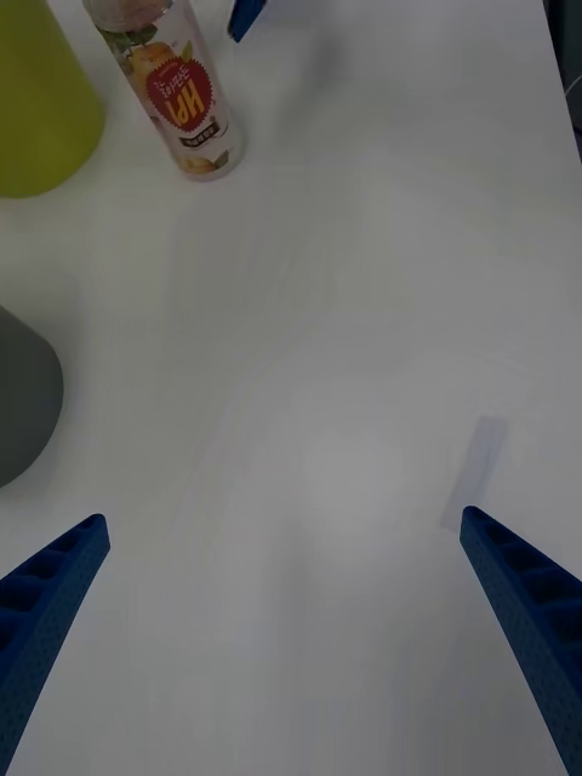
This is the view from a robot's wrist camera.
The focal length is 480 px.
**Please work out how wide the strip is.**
About 2.0 centimeters across.

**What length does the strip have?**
About 8.4 centimeters, I think.

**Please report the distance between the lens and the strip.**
Approximately 32.2 centimeters.

